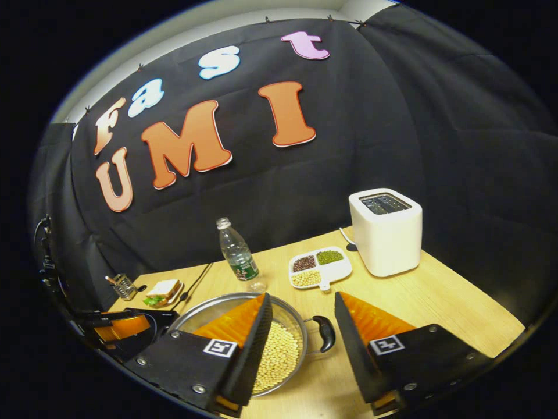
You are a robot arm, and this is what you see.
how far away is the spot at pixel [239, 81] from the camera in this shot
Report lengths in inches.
approx. 21.8 in
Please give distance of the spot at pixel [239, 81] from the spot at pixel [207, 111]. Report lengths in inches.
approx. 7.3 in
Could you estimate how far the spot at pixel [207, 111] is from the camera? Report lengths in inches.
approx. 22.9 in
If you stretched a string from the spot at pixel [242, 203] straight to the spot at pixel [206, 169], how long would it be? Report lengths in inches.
approx. 7.9 in
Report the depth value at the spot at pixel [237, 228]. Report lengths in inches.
approx. 27.6 in
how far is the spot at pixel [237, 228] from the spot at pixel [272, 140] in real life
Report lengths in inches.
approx. 15.4 in
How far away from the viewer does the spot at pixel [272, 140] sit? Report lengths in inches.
approx. 24.4 in
